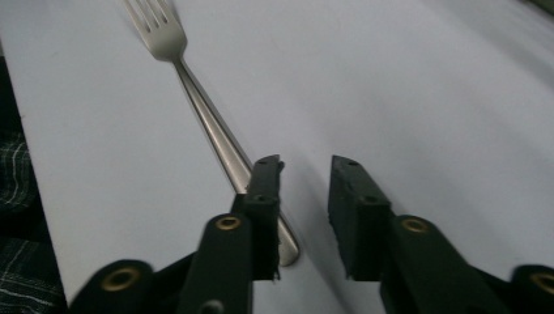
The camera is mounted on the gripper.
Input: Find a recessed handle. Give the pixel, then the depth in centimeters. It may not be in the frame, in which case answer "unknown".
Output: unknown
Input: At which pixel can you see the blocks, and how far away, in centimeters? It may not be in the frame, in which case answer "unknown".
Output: unknown
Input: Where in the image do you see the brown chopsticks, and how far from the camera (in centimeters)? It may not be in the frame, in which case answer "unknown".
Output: unknown
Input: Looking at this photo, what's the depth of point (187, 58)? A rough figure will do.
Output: The camera is 17 cm from point (187, 58).
